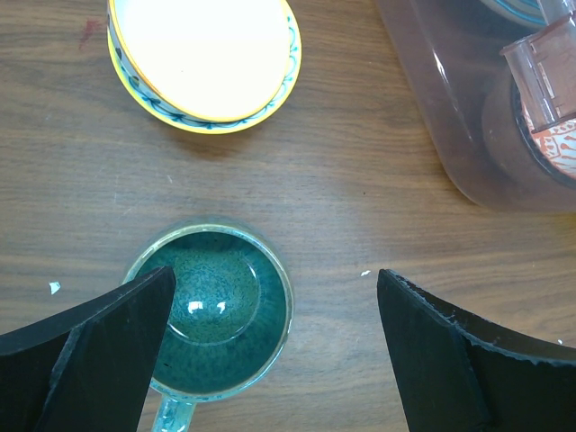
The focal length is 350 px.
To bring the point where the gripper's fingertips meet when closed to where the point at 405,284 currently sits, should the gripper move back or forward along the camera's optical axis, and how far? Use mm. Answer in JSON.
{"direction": "back", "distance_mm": 28}

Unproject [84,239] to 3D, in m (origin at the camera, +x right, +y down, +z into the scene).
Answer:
(-0.149, 0.015, 0.248)

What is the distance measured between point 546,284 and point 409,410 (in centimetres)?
30.6

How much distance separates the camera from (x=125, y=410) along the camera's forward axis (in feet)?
0.344

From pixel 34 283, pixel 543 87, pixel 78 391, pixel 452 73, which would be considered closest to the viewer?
pixel 78 391

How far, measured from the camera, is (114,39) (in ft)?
0.609

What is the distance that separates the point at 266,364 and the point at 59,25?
27.9 centimetres

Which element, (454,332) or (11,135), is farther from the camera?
(11,135)

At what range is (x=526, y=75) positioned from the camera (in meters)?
0.167

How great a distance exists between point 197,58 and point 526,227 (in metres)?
0.326

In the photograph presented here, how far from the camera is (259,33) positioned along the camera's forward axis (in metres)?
0.226

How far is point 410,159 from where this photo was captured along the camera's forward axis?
12.26 inches

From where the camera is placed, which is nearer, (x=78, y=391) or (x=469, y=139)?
(x=78, y=391)

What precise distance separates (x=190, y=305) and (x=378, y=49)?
268 millimetres

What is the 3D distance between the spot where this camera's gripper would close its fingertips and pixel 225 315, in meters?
0.124

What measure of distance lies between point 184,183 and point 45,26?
150 mm

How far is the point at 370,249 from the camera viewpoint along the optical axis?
0.296 metres

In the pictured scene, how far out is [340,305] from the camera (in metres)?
0.287

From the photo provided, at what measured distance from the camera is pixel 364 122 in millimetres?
304

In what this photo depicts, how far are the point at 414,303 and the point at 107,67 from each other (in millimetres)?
273

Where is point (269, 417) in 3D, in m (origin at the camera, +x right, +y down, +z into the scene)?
(-0.019, 0.152, 0.267)

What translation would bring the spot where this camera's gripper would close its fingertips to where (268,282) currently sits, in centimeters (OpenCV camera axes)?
(-1.0, 2.1, 10.4)

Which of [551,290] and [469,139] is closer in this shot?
[469,139]

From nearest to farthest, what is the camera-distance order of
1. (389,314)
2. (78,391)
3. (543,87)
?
(78,391), (389,314), (543,87)

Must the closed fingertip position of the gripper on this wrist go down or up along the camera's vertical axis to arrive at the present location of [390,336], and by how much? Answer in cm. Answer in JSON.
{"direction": "down", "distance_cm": 1.9}

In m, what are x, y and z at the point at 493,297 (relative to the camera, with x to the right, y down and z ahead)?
(0.184, 0.072, 0.320)

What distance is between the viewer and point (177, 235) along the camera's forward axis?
0.181 m
